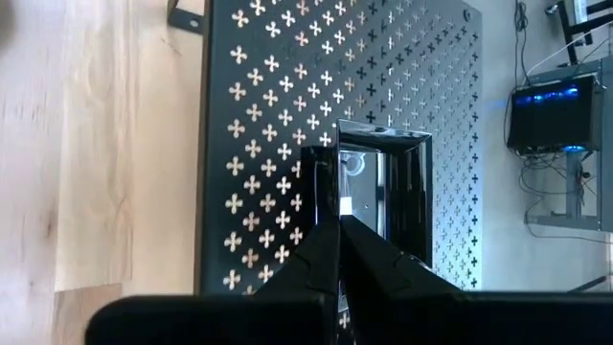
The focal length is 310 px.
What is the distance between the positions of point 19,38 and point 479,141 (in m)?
0.326

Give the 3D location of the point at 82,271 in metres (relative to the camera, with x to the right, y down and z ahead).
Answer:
(-0.158, 0.068, 0.212)

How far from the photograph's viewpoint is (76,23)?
0.211 m

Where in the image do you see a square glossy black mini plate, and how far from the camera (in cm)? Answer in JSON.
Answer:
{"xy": [384, 192], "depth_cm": 14.2}

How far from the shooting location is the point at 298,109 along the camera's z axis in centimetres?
15.1

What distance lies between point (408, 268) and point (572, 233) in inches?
147.97

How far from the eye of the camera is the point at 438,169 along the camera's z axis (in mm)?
215

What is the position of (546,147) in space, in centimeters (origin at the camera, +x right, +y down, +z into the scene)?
(157.1, -17.0, 206.9)

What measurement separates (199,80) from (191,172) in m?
0.077

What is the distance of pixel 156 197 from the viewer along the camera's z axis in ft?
0.782

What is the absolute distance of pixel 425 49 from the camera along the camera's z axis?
209 millimetres

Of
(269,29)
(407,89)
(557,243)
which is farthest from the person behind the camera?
(557,243)

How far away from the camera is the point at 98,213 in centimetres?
21.7

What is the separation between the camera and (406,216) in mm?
140

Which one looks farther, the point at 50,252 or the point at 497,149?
the point at 497,149

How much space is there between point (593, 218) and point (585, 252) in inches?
52.26

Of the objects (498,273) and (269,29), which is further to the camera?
(498,273)

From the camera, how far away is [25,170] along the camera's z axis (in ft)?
0.641
